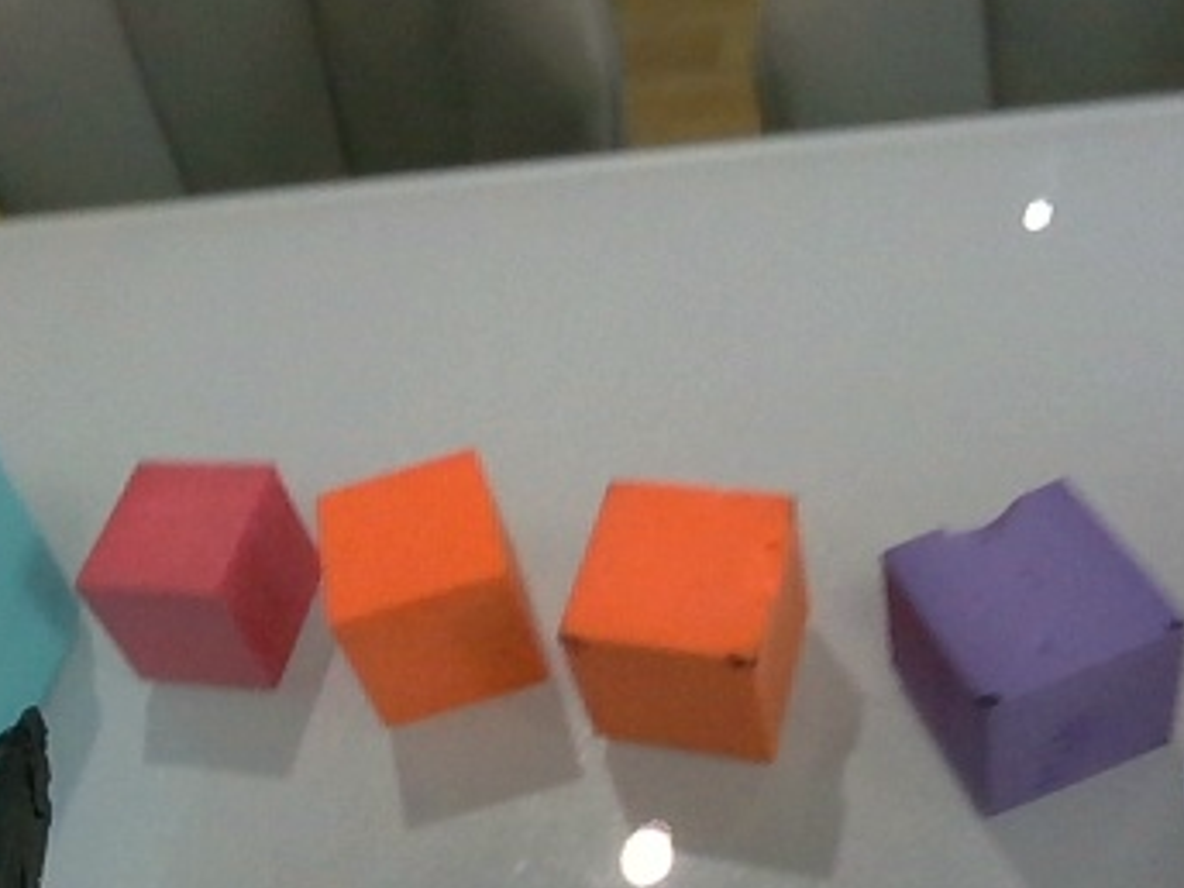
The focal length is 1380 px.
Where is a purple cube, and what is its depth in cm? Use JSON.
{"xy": [1041, 645], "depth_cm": 36.5}
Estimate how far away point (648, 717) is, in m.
0.433
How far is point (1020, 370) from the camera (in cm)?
51.4
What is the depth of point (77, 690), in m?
0.534
